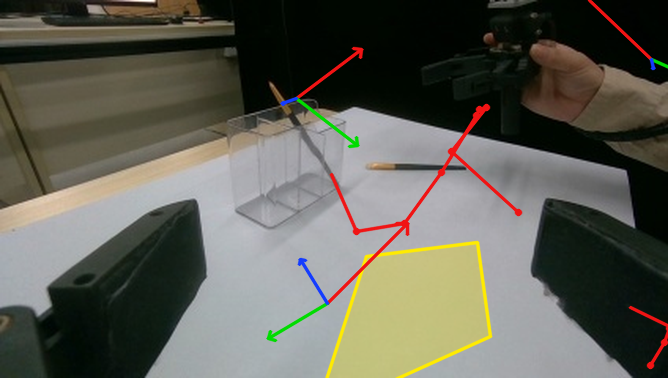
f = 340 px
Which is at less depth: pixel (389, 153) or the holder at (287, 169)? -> The holder at (287, 169)
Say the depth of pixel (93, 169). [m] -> 1.400 metres
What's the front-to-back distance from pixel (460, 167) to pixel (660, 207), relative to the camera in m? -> 0.177 metres
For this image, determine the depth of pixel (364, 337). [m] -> 0.239 metres
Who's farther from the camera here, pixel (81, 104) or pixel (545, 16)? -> Pixel (81, 104)
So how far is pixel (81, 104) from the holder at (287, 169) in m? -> 1.366 metres
